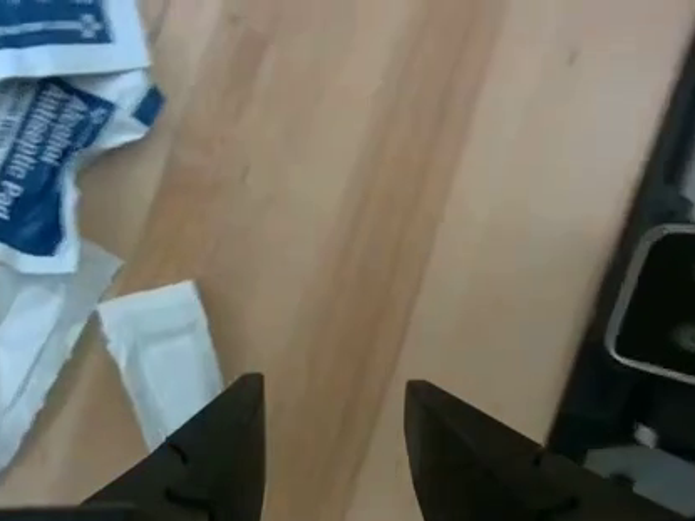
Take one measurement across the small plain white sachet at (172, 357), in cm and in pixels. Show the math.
True span ≈ 2.2 cm
Opposite edges: (121, 378), (211, 342)
Span in the image = sqrt((211 - 121)^2 + (378 - 342)^2) = 97 px
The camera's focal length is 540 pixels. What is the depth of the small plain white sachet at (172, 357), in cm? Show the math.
Distance from the camera = focal length * true span / span in the image = 540 * 2.2 / 97 = 12.2 cm
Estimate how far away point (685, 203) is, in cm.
17.6
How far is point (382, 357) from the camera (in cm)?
15.2
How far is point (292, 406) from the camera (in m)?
0.14
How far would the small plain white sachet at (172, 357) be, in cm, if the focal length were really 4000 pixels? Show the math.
Distance from the camera = focal length * true span / span in the image = 4000 * 2.2 / 97 = 90.7 cm
